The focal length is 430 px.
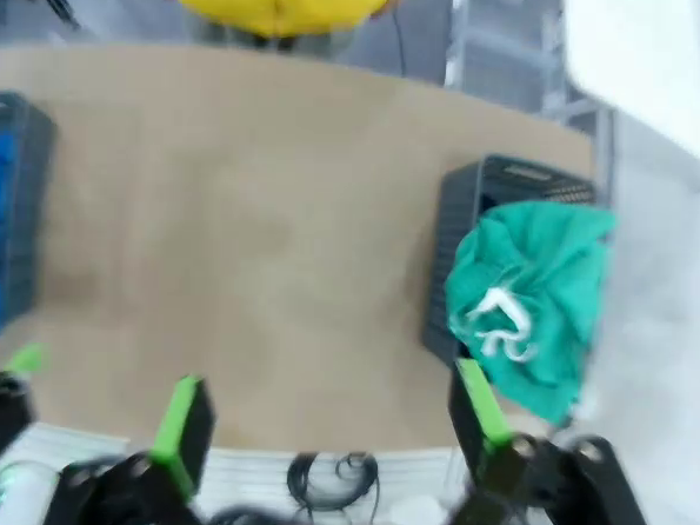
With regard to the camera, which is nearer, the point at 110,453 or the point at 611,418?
the point at 110,453

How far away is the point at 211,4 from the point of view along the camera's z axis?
58.2 cm

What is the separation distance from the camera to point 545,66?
5.291 feet

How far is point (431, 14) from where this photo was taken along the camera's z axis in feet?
5.049

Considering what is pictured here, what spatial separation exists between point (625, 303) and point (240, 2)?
1825 mm

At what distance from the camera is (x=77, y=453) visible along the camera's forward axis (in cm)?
66.3

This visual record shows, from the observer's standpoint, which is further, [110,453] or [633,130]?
[633,130]

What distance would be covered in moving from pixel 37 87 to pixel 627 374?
6.890 ft

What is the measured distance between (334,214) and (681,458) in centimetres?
160.0

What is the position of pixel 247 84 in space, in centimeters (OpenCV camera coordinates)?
(-14.5, -25.3, 56.2)

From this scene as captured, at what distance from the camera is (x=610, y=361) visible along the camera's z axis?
1642 mm

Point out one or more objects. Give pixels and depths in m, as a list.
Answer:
- green-filled basket (446, 234): 0.605 m

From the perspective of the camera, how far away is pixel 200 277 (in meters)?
0.568

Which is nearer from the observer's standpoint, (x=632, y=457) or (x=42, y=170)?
(x=42, y=170)

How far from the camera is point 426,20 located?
1.535 meters

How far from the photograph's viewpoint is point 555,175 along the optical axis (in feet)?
1.862

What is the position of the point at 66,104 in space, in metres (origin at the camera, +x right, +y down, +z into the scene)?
(-0.413, -0.233, 0.498)

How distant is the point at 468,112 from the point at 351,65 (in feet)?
3.251
